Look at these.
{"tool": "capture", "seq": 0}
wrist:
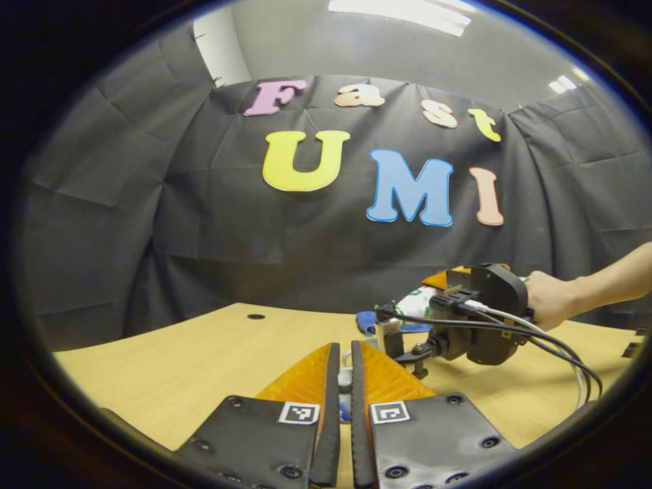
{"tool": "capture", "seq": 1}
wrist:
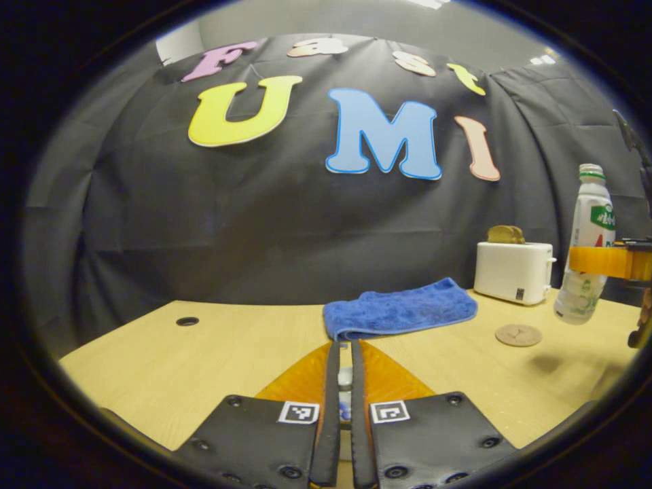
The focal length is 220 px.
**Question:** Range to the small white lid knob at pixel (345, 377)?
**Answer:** Approximately 88 millimeters.

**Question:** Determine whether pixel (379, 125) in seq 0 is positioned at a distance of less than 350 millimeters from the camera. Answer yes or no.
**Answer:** no

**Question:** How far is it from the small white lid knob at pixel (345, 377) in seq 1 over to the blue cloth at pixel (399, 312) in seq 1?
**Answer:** Looks like 357 millimeters.

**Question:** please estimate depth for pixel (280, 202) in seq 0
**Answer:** Roughly 779 millimeters.

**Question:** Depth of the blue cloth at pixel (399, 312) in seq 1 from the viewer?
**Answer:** The blue cloth at pixel (399, 312) in seq 1 sits about 406 millimeters away.

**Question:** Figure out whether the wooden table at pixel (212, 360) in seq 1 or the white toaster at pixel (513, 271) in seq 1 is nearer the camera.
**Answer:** The wooden table.

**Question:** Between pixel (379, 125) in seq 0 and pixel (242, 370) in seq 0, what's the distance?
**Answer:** approx 1044 millimeters

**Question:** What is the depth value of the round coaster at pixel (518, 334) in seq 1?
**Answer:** Somewhere near 243 millimeters.

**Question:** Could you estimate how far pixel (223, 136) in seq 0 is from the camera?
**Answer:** Pixel (223, 136) in seq 0 sits about 788 millimeters away.

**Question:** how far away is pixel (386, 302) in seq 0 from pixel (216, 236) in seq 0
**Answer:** Somewhere around 689 millimeters.

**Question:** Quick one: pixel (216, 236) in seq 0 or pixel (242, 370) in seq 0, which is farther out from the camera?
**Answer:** Pixel (216, 236) in seq 0, it's more distant.

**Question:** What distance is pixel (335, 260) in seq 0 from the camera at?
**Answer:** That's 777 millimeters.

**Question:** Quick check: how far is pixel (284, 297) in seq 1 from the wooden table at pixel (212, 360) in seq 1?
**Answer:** The distance is about 309 millimeters.

